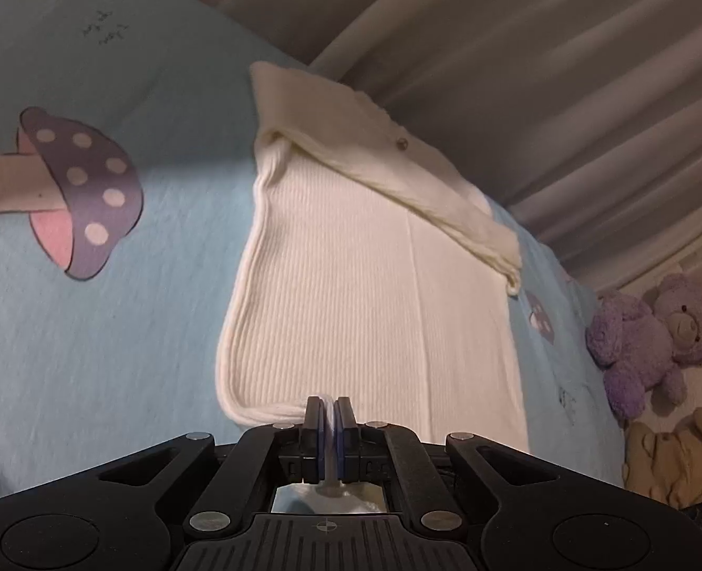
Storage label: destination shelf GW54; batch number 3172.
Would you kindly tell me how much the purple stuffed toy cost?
I'm sorry, but I can't tell its price from the photo.
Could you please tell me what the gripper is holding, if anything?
The edge of the white ribbed fabric
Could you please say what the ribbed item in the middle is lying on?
It is lying on a blue sheet with a mushroom design.
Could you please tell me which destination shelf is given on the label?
The destination shelf on the label is GW54.
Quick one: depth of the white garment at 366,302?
30.6 centimeters
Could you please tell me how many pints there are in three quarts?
Six pints
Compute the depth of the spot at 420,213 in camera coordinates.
44.6 centimeters
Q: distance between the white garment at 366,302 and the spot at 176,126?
21.6 centimeters
